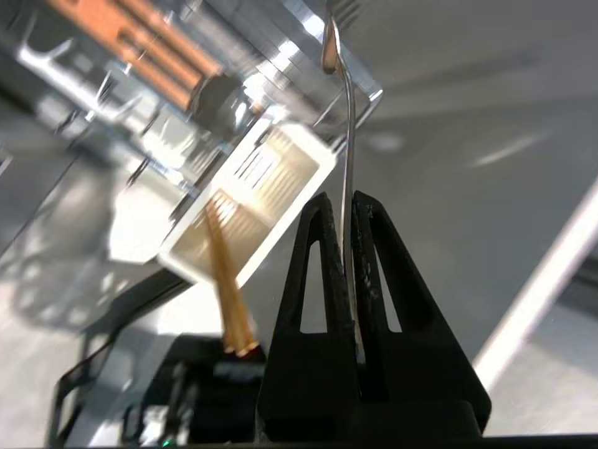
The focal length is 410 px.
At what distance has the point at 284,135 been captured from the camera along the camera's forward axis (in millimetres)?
357

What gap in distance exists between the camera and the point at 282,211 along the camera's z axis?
36.1 centimetres

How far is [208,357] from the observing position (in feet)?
2.333

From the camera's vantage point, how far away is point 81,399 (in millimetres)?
770

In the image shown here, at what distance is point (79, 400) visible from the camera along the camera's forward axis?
77.5 cm

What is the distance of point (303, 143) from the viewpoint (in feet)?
1.165
